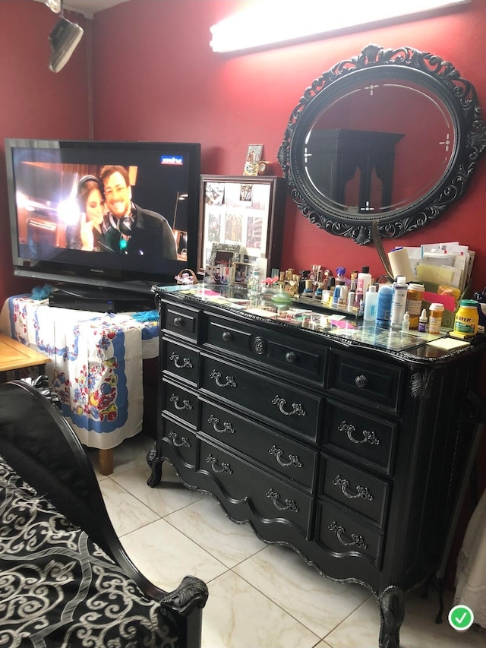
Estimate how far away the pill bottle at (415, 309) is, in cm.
178.0
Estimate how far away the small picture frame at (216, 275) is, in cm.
246.7
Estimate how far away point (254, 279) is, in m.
2.303
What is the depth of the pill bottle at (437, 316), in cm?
172.9
